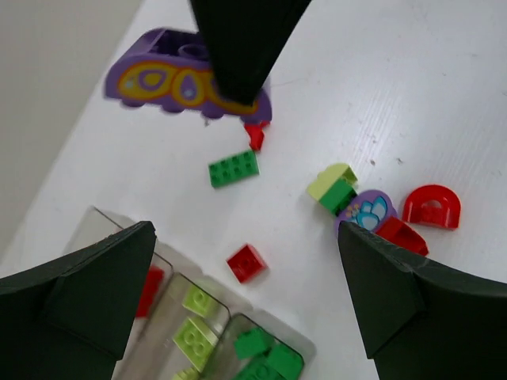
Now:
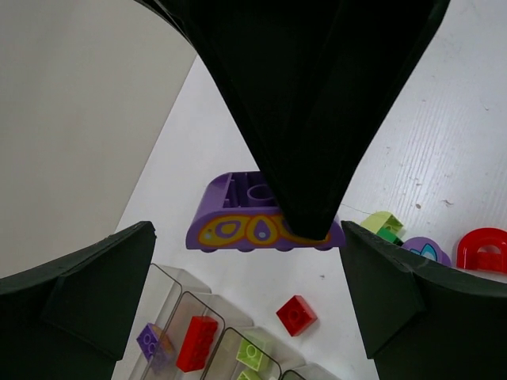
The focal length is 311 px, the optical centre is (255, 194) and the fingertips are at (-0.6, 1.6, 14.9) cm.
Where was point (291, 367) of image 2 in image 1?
[240, 311]
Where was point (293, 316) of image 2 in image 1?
[243, 264]
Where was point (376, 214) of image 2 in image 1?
[333, 166]
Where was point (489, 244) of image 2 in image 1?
[432, 199]
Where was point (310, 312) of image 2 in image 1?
[261, 260]
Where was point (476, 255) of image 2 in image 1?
[420, 209]
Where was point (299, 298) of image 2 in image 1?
[250, 247]
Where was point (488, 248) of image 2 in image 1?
[431, 203]
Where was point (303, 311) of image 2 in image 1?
[253, 260]
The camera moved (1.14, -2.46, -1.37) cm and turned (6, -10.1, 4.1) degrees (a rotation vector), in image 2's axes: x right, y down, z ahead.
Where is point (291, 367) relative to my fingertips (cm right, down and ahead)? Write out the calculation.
Match in image 1: (240, 311)
Lens distortion: small, but there's too little parallax to triangulate reliably
Depth ≈ 31.7 cm
Right of the camera ≈ 3.7 cm
Down from the camera ≈ 17.9 cm
From the fingertips = (right, down, depth) - fingertips = (3.7, 17.9, 31.7) - (-0.6, 1.6, 14.9) = (4.3, 16.3, 16.8) cm
Between the fingers? no
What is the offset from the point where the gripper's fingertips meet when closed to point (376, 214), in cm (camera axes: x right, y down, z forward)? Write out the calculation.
Match in image 1: (333, 166)
Lens distortion: small
Without the rotation = (333, 166) rotated by (-6, 10.1, -4.1) degrees = (393, 190)
Shift in y = 190 - 214 = -24 px
Pixels from centre = 190 - 194 = -4 px
Depth = (focal length × move down - pixels from centre × move ahead) / shift = (311 × (-2.46) - (-4) × (-1.37)) / (-24) = (-765.06 - 5.48) / (-24) = -770.54 / (-24) = 32.1 cm
Right of the camera = (x - centre x) × depth / focal length = (376 - 255) × 32.1 / 311 = 12.5 cm
Down from the camera = (y - centre y) × depth / focal length = (214 - 194) × 32.1 / 311 = 2.1 cm
From the fingertips = (right, down, depth) - fingertips = (12.5, 2.1, 32.1) - (-0.6, 1.6, 14.9) = (13.1, 0.5, 17.2) cm
Between the fingers? no
